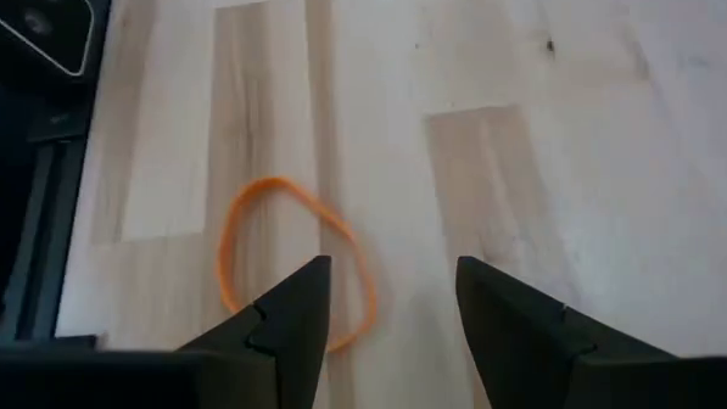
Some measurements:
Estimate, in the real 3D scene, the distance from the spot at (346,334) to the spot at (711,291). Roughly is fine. 12 cm
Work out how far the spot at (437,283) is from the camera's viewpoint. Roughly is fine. 14 cm
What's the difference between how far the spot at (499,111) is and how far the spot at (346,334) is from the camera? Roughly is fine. 2 cm
